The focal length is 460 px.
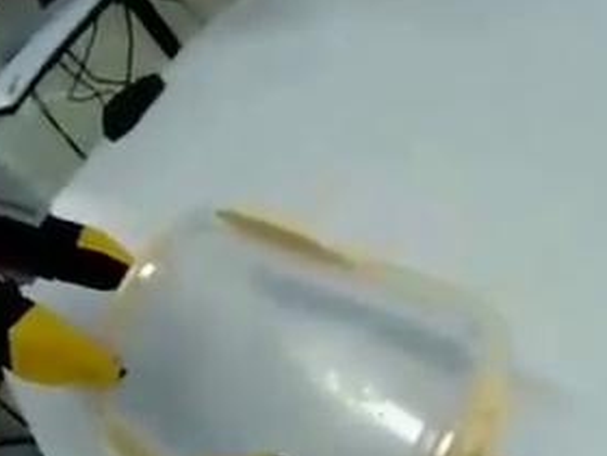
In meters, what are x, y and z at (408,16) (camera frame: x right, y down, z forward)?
(0.089, -0.195, 0.380)

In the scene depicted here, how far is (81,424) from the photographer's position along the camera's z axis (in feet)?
0.935

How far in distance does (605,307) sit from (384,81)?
23.3 cm

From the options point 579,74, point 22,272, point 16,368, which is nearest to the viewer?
point 16,368

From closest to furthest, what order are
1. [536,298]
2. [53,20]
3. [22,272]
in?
[536,298], [22,272], [53,20]

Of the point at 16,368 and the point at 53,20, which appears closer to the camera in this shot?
the point at 16,368

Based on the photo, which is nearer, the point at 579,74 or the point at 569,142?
the point at 569,142

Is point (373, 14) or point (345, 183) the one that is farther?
point (373, 14)

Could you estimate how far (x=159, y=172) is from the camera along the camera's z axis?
1.372 feet

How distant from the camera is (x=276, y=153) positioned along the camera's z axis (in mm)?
342

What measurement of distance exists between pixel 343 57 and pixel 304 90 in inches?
1.85

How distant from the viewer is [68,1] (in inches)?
25.67

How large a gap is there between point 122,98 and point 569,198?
1.686ft

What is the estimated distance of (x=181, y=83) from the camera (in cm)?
53.1

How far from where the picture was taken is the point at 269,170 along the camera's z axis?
0.332m

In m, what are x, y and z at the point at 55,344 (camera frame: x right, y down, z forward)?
(-0.099, 0.043, 0.157)

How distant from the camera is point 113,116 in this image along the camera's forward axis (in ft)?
1.733

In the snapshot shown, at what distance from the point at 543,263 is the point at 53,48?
599mm

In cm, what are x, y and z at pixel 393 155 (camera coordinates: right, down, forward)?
(5.6, -4.6, 28.2)

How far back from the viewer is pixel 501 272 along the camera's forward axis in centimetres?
20.2

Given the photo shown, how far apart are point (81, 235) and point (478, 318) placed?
199 mm

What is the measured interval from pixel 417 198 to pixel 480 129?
6.2 cm

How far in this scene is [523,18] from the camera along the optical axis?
30.8 centimetres
